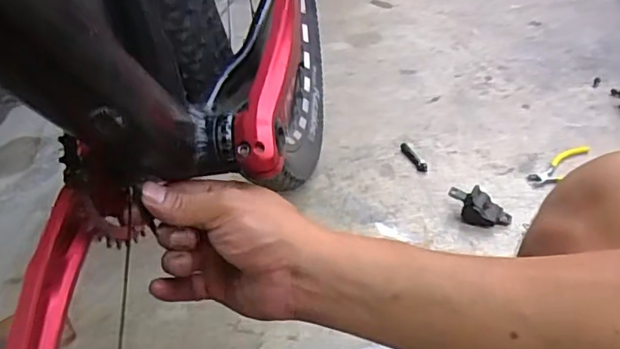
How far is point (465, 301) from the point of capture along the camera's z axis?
315 millimetres

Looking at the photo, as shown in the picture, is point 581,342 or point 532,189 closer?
point 581,342

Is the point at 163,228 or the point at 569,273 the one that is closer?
the point at 569,273

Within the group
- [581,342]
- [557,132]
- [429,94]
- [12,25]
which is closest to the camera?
[12,25]

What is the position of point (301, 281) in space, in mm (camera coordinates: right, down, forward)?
(-5, 66, 336)

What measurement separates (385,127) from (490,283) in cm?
63.1

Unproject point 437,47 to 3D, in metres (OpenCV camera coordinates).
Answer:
(0.271, -0.271, 1.166)

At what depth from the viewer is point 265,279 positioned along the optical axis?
34.0 centimetres

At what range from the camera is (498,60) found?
107.9 cm

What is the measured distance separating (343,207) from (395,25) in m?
0.623

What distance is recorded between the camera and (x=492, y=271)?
1.069ft

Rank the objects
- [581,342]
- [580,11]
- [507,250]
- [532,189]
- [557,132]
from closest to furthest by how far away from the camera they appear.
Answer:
1. [581,342]
2. [507,250]
3. [532,189]
4. [557,132]
5. [580,11]

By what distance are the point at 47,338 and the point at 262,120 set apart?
197 millimetres

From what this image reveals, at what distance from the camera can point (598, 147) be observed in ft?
2.726

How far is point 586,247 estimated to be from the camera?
375mm

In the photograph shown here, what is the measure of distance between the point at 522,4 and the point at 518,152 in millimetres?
604

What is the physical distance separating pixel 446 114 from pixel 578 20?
488mm

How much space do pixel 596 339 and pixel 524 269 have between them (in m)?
0.054

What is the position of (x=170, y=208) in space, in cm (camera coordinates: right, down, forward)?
(-9.0, 2.2, 35.3)

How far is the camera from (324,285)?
335 mm

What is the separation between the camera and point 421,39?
1.191m

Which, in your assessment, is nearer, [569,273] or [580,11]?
[569,273]

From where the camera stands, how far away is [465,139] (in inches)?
34.72
